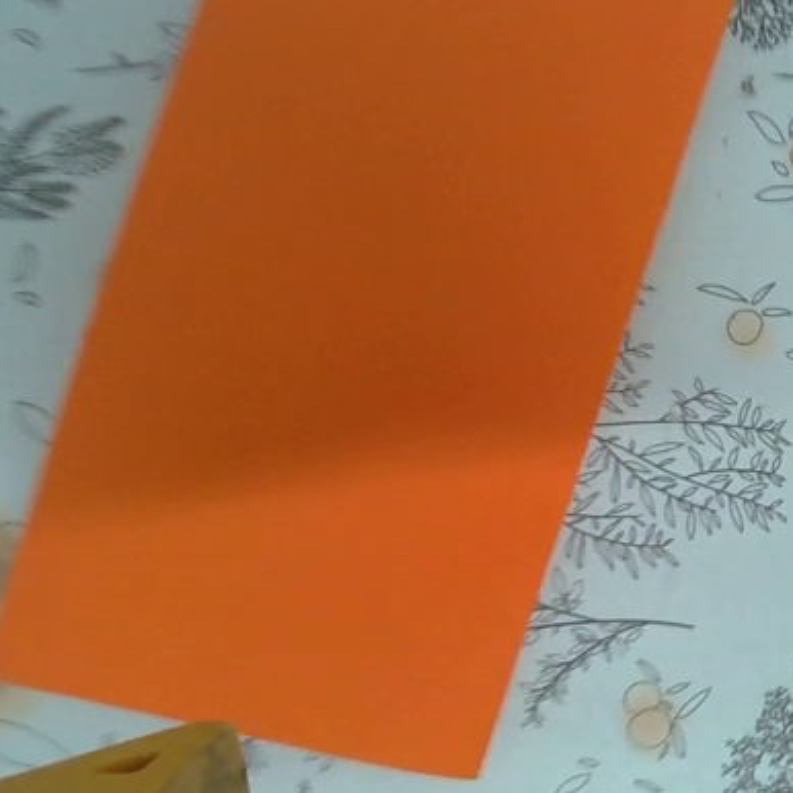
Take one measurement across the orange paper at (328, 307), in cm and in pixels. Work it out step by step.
Real span ≈ 9.7 cm
Endpoints: (121, 239), (599, 397)
Apparent span = sqrt((599 - 121)^2 + (397 - 239)^2) = 503 px
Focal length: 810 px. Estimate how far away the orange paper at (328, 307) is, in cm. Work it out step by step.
Distance = focal length * real span / apparent span = 810 * 9.7 / 503 = 15.6 cm
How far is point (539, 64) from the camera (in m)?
0.161
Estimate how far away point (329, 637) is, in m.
0.164
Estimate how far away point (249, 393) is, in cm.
15.7
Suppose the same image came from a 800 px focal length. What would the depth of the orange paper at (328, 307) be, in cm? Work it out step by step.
Distance = focal length * real span / apparent span = 800 * 9.7 / 503 = 15.4 cm
